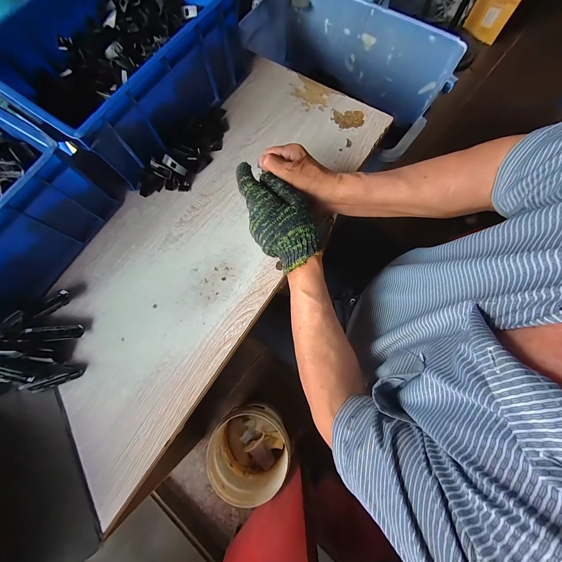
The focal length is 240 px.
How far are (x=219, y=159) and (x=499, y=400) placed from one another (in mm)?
478

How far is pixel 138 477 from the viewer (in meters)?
0.314

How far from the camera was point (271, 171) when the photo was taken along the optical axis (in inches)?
12.87

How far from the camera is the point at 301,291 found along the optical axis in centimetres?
33.2

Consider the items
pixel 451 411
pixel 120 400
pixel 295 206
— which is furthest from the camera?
pixel 120 400

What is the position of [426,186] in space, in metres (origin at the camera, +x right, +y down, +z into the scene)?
(0.188, -0.122, 0.313)

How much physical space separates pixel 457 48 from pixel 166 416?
928 mm

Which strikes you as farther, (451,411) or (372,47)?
(372,47)

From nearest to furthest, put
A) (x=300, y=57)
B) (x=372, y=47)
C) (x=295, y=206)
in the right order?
(x=295, y=206)
(x=372, y=47)
(x=300, y=57)

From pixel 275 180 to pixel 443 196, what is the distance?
219mm

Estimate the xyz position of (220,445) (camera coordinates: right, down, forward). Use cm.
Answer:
(-22.0, 60.1, 88.8)

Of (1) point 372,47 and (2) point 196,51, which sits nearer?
(2) point 196,51

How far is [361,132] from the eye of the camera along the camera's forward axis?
436mm

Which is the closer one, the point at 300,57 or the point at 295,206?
the point at 295,206

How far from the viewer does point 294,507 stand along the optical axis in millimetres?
865

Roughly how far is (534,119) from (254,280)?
6.828ft

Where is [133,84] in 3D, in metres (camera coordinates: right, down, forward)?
(-0.196, -0.262, 0.323)

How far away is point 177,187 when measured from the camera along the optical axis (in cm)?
42.0

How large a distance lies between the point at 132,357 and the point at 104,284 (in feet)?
0.415

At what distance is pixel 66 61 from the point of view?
0.408 m

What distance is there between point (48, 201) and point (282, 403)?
95.6 cm

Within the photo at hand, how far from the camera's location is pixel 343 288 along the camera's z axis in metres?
0.817

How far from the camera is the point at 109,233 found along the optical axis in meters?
0.408
